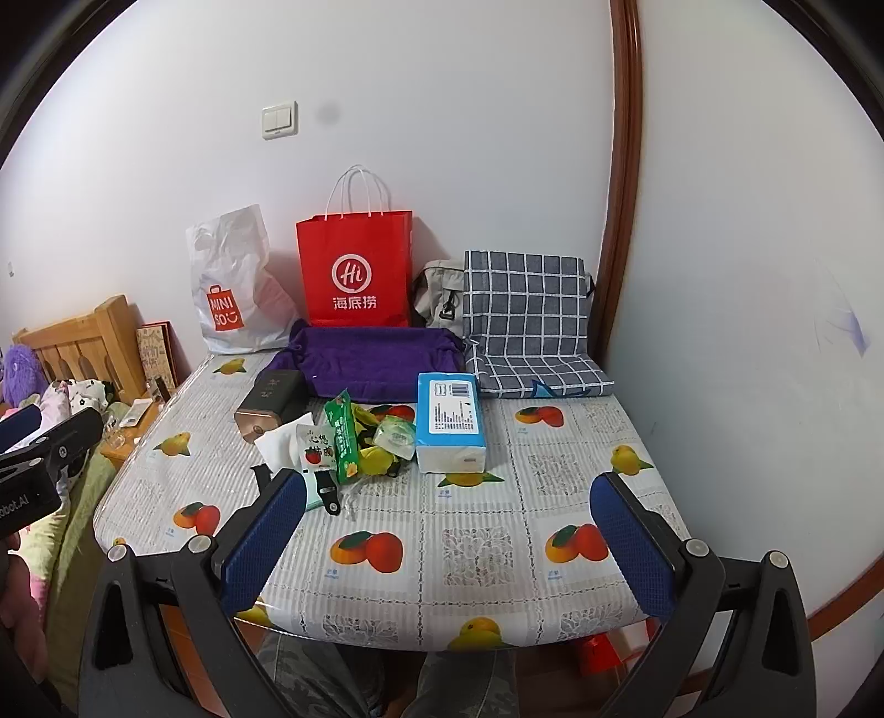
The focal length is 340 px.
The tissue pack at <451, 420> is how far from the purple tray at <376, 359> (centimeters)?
About 28.2 cm.

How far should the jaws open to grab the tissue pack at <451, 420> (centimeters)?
About 9.1 cm.

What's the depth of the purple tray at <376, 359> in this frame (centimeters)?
About 67.5 cm.

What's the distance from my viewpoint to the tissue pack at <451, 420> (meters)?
About 0.453 m.

